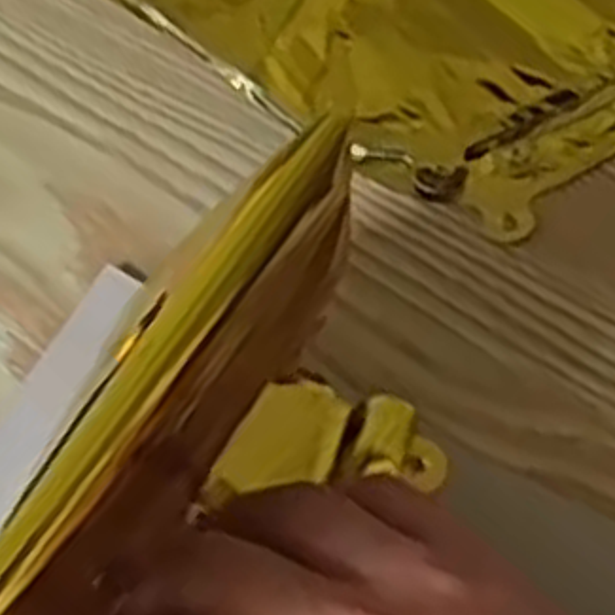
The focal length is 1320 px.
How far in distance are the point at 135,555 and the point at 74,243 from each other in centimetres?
11.7

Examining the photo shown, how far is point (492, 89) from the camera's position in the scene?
0.412 m

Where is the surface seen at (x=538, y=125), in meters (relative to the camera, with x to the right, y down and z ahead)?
(0.072, -0.057, 0.412)

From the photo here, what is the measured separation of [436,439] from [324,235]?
119 millimetres

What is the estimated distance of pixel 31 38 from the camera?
0.420 metres

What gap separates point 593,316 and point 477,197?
0.164ft

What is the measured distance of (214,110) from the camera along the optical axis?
0.409 meters

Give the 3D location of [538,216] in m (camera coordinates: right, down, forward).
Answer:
(0.069, -0.027, 0.395)

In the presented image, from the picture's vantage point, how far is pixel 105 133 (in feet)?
1.323

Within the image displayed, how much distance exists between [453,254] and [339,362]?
5.1 centimetres

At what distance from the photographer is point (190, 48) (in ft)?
1.371

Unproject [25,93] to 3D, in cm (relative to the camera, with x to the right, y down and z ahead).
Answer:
(-8.8, -6.7, 40.9)

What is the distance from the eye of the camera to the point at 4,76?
41.2cm

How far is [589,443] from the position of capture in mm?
360

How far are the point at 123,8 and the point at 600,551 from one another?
0.733 ft

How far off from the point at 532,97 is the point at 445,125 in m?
0.033

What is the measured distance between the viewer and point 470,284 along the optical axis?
1.262ft

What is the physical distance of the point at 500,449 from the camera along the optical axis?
35.8cm
